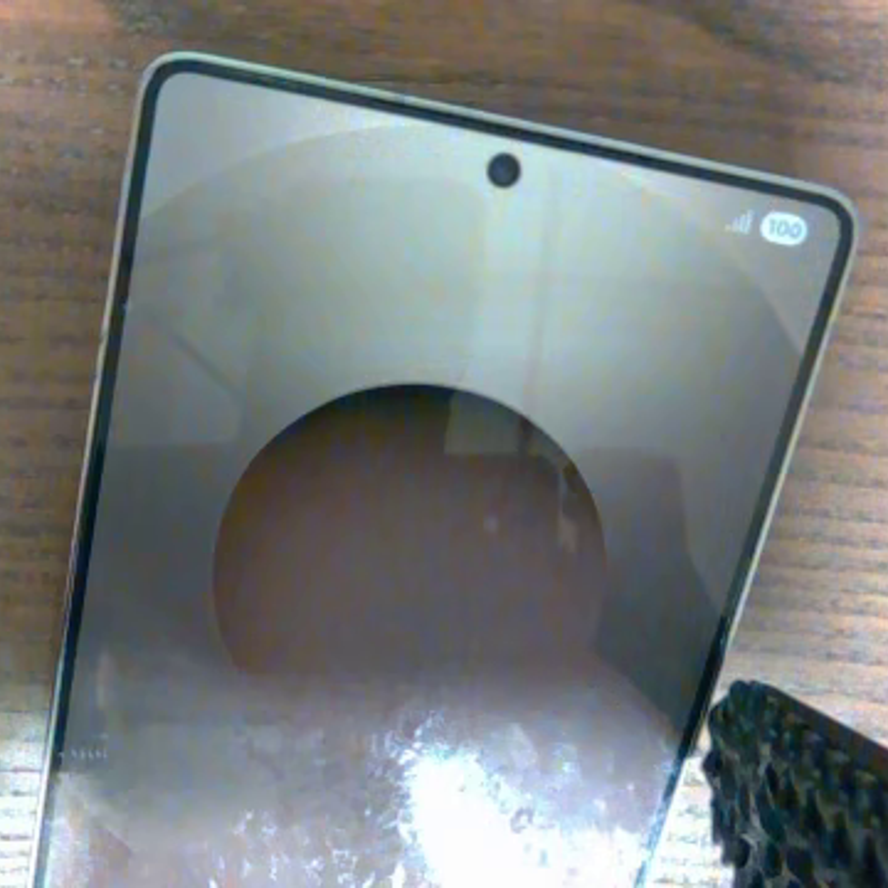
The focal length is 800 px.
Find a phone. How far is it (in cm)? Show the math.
Pixel: (469, 316)
Opposite edges: (86, 463), (745, 588)
Apparent span = sqrt((745 - 86)**2 + (588 - 463)**2) = 671 px
Physical span ~ 8.6 cm
Depth = focal length * physical span / apparent span = 800 * 8.6 / 671 = 10.3 cm
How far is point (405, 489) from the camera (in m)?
0.10
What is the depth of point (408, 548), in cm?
10.1
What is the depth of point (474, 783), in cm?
10.8
